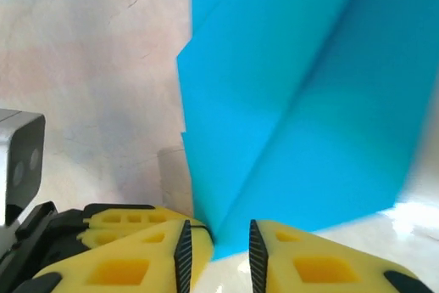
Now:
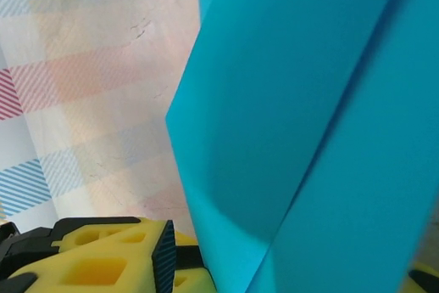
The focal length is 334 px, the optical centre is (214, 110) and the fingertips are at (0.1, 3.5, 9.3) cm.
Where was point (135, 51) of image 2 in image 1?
[124, 19]
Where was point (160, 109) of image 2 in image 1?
[147, 67]
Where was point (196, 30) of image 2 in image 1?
out of view
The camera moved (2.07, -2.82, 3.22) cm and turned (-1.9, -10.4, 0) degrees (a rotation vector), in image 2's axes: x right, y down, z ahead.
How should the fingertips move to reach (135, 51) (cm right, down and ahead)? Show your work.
Match in image 1: (124, 19)
Lens distortion: small
With the camera's turn undone = (124, 19) rotated by (1.9, 10.4, 0) degrees = (186, 10)
Parallax in x = 186 - 135 = 51 px
Pixels from centre = 186 - 214 = -28 px
Depth = (focal length × move right - pixels from centre × move ahead) / parallax = (334 × 2.07 - (-28) × 3.22) / 51 = (691.38 - (-90.16)) / 51 = 781.54 / 51 = 15.3 cm
Right of the camera = (x - centre x) × depth / focal length = (135 - 214) × 15.3 / 334 = -3.6 cm
Down from the camera = (y - centre y) × depth / focal length = (51 - 110) × 15.3 / 334 = -2.7 cm
From the fingertips = (right, down, depth) - fingertips = (-3.6, -2.7, 15.3) - (0.1, 3.5, 9.3) = (-3.7, -6.2, 6.0) cm
Is that point where the fingertips would close? no
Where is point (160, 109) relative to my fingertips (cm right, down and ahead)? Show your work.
Match in image 1: (147, 67)
Lens distortion: small
With the camera's turn undone = (147, 67) rotated by (1.9, 10.4, 0) degrees = (208, 57)
Parallax in y = 57 - 109 = -52 px
Pixels from centre = 57 - 110 = -53 px
Depth = (focal length × move down - pixels from centre × move ahead) / parallax = (334 × (-2.82) - (-53) × 3.22) / (-52) = (-941.88 - (-170.66)) / (-52) = -771.22 / (-52) = 14.8 cm
Right of the camera = (x - centre x) × depth / focal length = (160 - 214) × 14.8 / 334 = -2.4 cm
Down from the camera = (y - centre y) × depth / focal length = (109 - 110) × 14.8 / 334 = 0.0 cm
From the fingertips = (right, down, depth) - fingertips = (-2.4, 0.0, 14.8) - (0.1, 3.5, 9.3) = (-2.5, -3.5, 5.5) cm
Is that point where the fingertips would close? no
